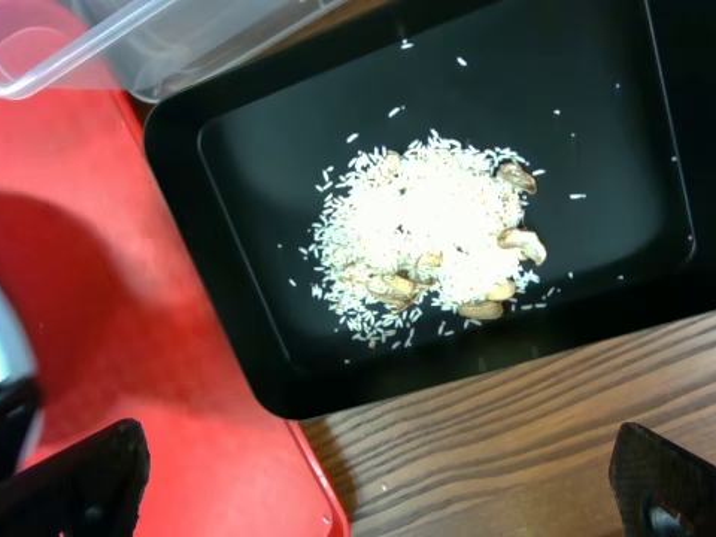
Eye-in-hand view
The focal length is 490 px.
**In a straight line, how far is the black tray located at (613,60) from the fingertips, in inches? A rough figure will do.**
About 9 in straight-line.

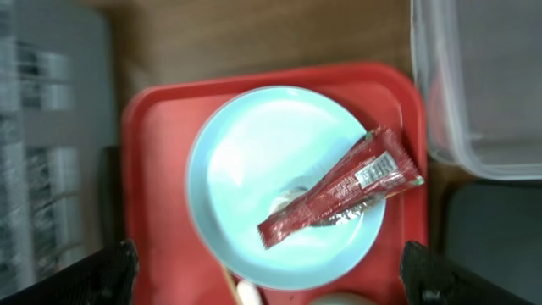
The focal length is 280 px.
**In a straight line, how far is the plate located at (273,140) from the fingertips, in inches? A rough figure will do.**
About 7 in straight-line.

